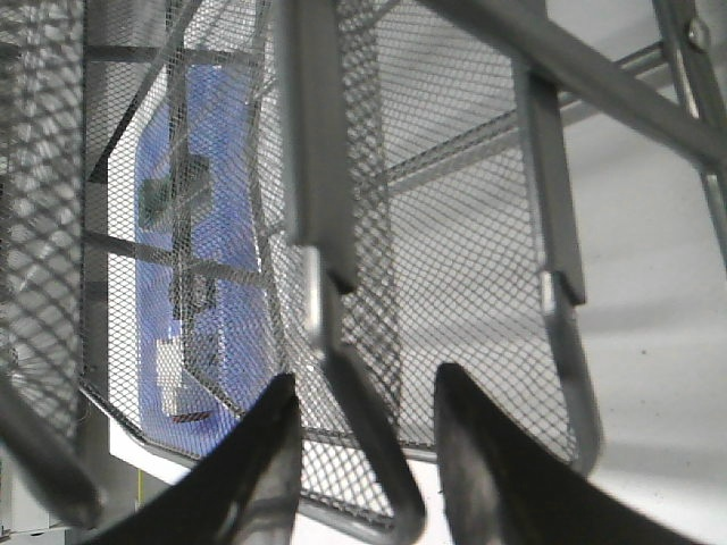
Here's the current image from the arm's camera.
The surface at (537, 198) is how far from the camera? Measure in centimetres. 12.4 centimetres
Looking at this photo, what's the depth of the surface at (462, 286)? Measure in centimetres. 23.5 centimetres
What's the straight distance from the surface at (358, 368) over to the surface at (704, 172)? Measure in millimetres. 118 millimetres
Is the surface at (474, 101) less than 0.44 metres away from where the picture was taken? yes
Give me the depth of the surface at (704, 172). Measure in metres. 0.150 metres
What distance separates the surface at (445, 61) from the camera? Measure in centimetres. 24.5 centimetres
